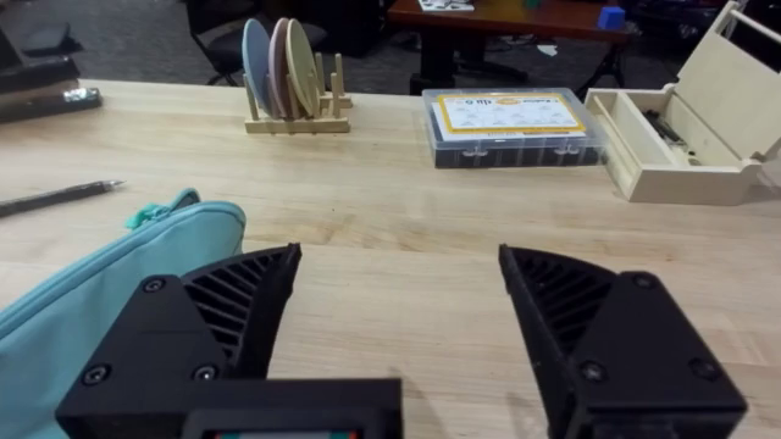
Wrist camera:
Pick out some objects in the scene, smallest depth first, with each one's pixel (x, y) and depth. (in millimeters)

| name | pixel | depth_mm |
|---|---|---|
| black pen | [9, 207] | 428 |
| wooden box | [725, 104] | 476 |
| colored plate | [277, 60] | 501 |
| clear plastic organizer box | [536, 126] | 506 |
| colored plate | [255, 46] | 514 |
| colored plate | [300, 59] | 533 |
| blue cube | [611, 17] | 1195 |
| brown wooden desk | [441, 32] | 1408 |

